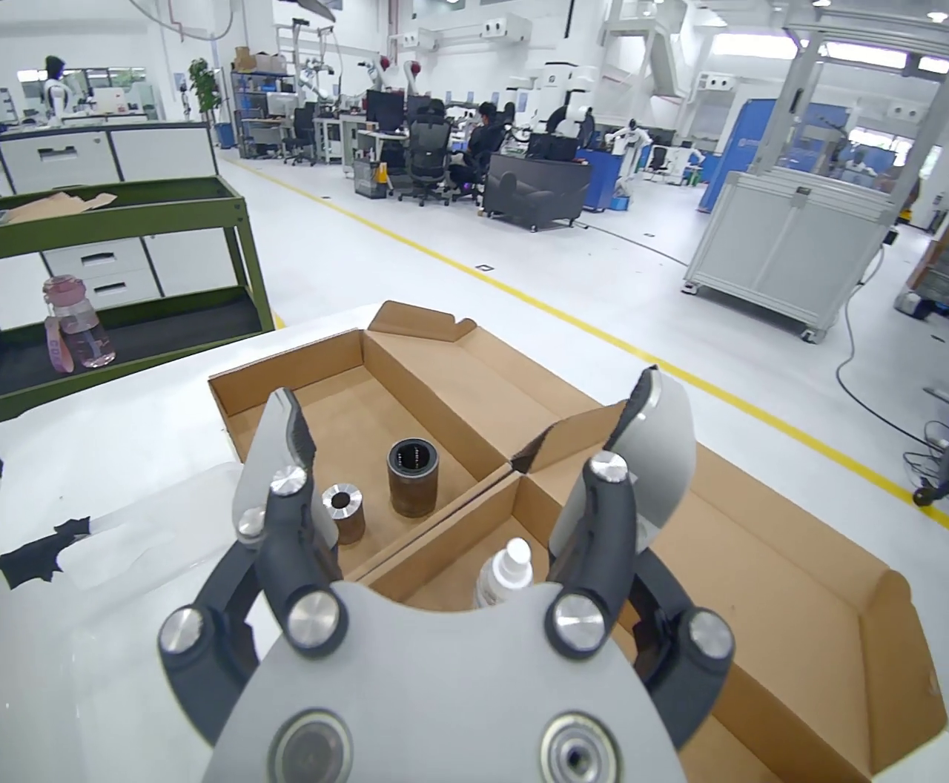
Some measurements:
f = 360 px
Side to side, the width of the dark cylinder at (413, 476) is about 1.9 inches.
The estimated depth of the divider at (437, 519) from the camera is 12.2 inches.
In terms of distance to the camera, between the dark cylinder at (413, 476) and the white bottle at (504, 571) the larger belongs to the dark cylinder.
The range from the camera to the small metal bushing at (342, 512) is 12.8 inches.
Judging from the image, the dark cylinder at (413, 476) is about 3.3 inches long.
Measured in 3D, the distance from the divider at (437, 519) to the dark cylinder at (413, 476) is 1.9 inches.
